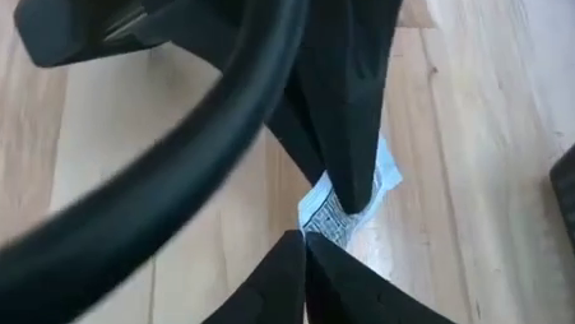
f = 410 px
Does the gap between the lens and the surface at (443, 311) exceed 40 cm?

no

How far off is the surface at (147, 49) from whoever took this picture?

17.9 cm

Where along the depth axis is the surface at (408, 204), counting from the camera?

17.2 cm

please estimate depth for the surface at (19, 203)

15.6 cm

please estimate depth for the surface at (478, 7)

21.2 cm

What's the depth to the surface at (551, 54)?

20.5 cm

